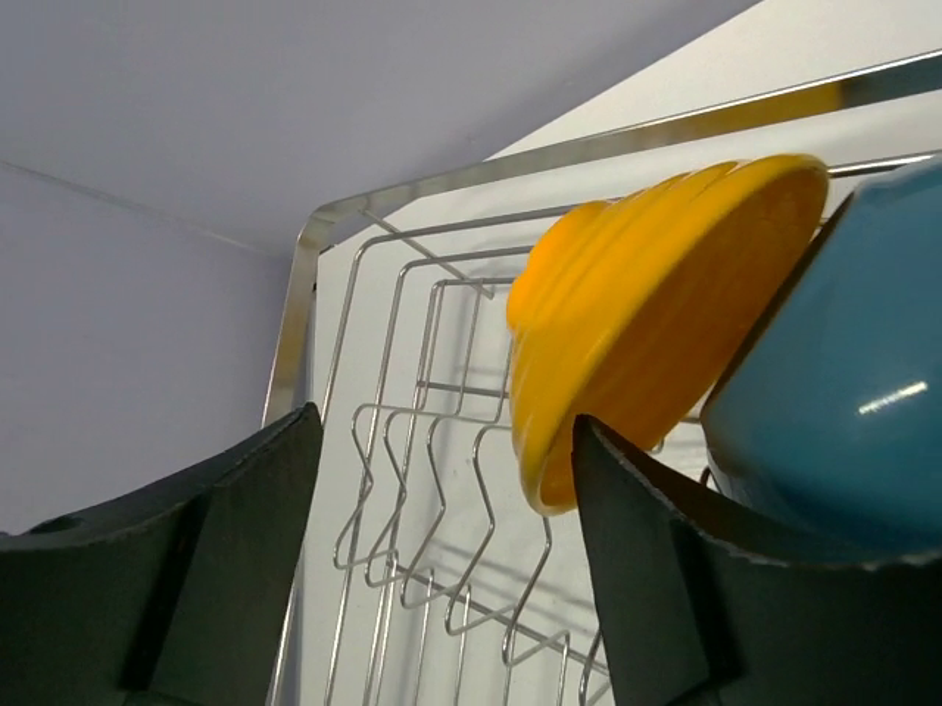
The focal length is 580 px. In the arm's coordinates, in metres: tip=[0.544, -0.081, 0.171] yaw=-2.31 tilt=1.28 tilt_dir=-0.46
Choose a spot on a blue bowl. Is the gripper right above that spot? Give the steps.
Blue bowl: at (822, 415)
Going straight down, the gripper lands at: (683, 470)
Offset right in the picture ≈ 0.082 m
Offset up in the picture ≈ -0.004 m
Picture right, in the arm's axes = (cos(yaw), sin(yaw)) = (cos(-2.31), sin(-2.31)) = (-0.674, -0.739)
Picture up, in the arm's axes = (-sin(yaw), cos(yaw)) = (0.739, -0.674)
Move = offset right · picture right + offset up · picture up = 0.082 · (-0.674, -0.739) + (-0.004) · (0.739, -0.674) = (-0.058, -0.058) m
Target = tip + move = (0.544, -0.081) + (-0.058, -0.058) = (0.486, -0.139) m
Distance to move = √((-0.058)² + (-0.058)²) = 0.082 m
Lined up (within 0.02 m)? 0.082 ≥ 0.02, so no
